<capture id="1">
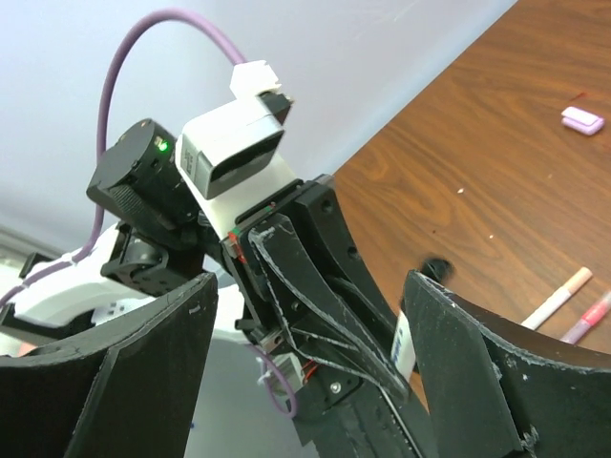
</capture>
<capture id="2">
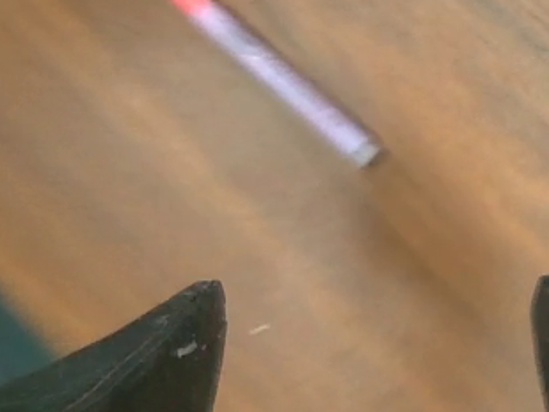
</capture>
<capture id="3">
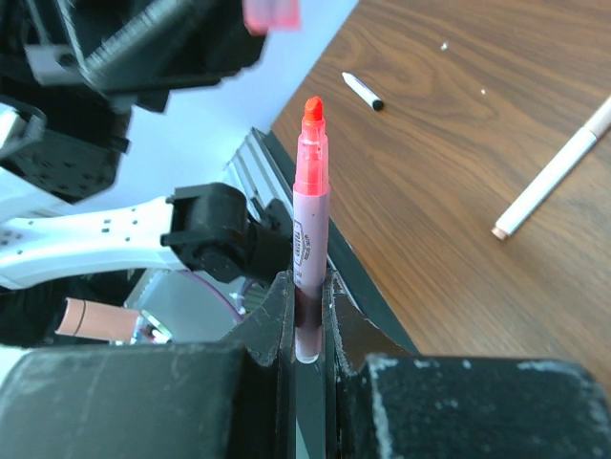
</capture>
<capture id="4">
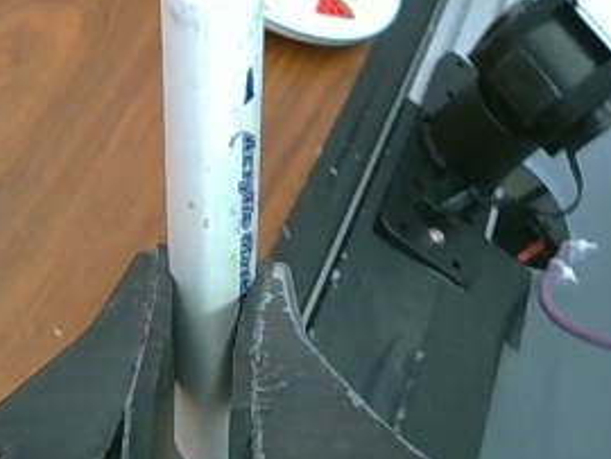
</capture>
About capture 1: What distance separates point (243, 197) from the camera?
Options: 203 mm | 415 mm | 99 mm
203 mm
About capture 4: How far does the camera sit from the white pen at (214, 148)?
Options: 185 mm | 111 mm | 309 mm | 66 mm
111 mm
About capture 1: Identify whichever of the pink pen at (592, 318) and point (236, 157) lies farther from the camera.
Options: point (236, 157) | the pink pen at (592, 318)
the pink pen at (592, 318)
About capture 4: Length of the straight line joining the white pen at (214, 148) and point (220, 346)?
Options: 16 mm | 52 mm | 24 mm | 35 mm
35 mm
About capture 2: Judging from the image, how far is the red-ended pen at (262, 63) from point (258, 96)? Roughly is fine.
14 mm
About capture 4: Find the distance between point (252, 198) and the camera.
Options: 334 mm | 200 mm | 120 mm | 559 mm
120 mm
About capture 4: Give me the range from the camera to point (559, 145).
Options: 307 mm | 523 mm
523 mm
